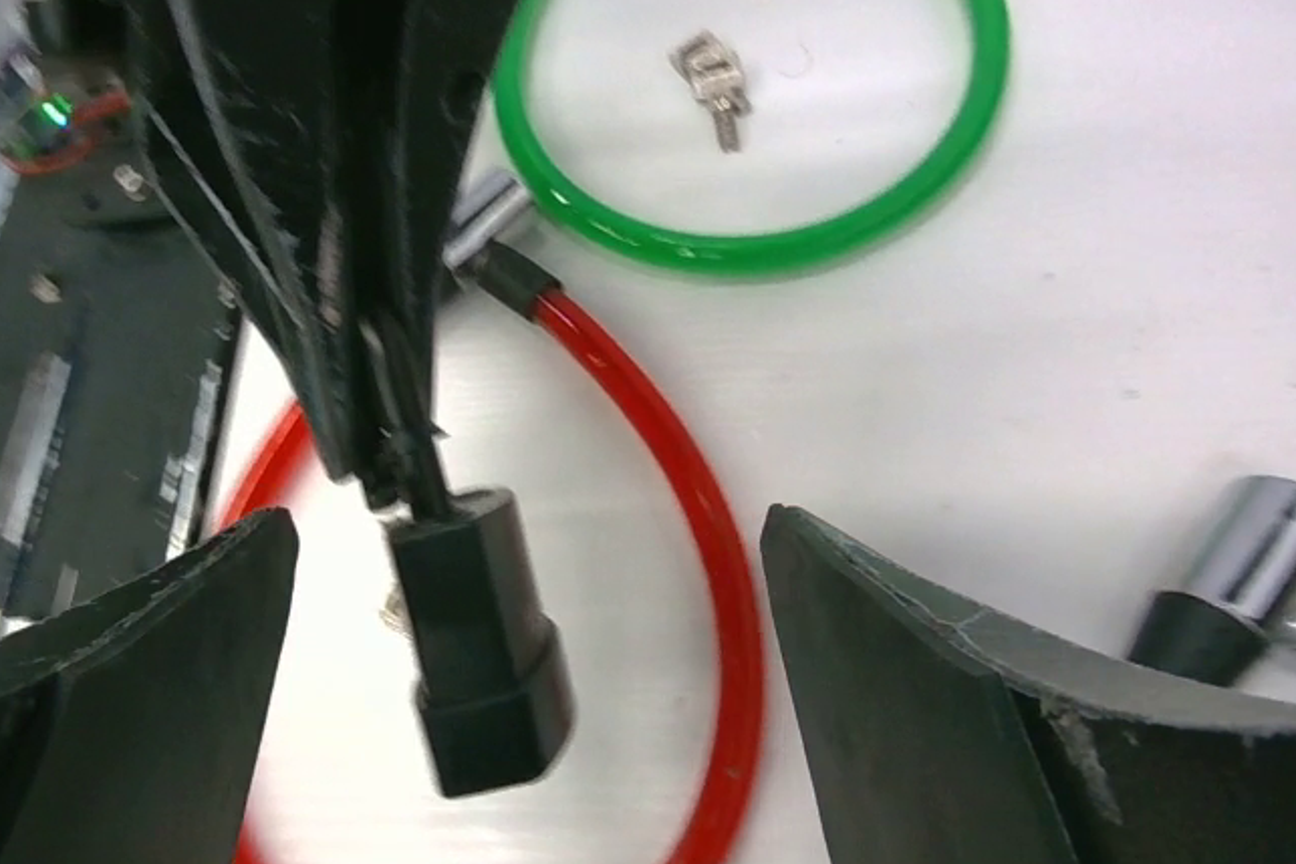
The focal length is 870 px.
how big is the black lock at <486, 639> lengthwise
Probably 4.8 centimeters.

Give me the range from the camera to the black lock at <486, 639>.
It's 15.1 centimeters away.

